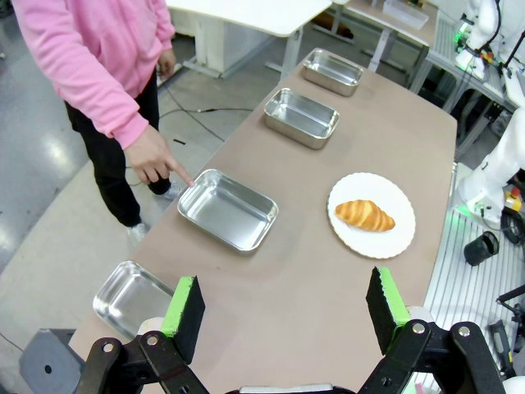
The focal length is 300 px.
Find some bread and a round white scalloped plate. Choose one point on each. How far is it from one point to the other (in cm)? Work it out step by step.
Bread: pixel (362, 213), depth ~ 62.5 cm
Round white scalloped plate: pixel (374, 188), depth ~ 69.9 cm
Difference in the image plane ~ 8.3 cm
Depth difference = 69.9 - 62.5 = 7.4 cm
Distance = sqrt(difference in the image plane**2 + depth difference**2) = sqrt(8.3**2 + 7.4**2) = 11.1 cm
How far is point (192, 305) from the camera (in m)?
0.13
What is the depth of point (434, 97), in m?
2.28
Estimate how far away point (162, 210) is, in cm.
160.7
